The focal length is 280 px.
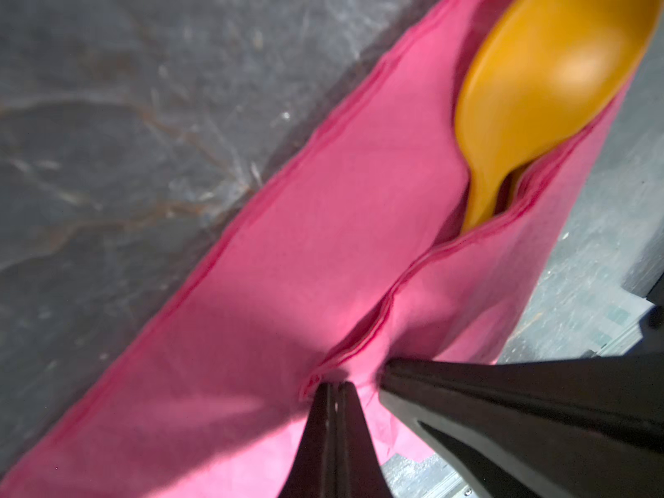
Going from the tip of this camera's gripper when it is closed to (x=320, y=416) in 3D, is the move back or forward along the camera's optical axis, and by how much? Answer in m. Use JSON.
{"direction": "back", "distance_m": 0.019}

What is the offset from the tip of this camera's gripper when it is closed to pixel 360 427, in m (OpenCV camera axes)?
(0.007, -0.005, -0.022)

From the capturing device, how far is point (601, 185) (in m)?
0.131

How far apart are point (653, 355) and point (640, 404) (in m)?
0.015

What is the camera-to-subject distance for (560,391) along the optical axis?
7.2 centimetres

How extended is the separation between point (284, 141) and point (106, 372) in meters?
0.057

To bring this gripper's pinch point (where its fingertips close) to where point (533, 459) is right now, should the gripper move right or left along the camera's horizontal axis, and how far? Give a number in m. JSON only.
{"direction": "right", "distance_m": 0.047}

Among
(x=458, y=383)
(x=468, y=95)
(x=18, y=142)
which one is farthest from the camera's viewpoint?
(x=458, y=383)

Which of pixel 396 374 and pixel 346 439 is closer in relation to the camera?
pixel 346 439

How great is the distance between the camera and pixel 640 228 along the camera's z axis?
0.645ft

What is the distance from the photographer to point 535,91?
64 millimetres

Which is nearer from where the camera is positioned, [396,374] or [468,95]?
[468,95]

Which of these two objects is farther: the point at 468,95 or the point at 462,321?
the point at 462,321

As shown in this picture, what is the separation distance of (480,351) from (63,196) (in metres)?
0.135

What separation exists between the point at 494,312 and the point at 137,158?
11.7 centimetres

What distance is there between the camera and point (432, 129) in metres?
0.065

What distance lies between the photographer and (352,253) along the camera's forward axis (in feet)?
0.234

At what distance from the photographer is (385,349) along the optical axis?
9.4cm

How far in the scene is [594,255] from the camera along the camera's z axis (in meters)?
0.174

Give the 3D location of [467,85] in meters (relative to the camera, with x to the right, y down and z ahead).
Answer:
(0.030, -0.034, 0.060)

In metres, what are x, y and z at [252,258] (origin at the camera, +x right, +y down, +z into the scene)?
(-0.017, 0.002, 0.060)

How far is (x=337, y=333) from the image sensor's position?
0.082 metres

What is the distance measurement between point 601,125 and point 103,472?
0.149 meters

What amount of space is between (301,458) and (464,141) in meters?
0.080

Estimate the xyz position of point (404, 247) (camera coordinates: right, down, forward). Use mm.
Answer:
(21, 0, 79)

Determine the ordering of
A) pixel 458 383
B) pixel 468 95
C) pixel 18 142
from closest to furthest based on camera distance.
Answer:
pixel 18 142, pixel 468 95, pixel 458 383

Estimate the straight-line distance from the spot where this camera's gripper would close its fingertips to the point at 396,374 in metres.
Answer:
0.024
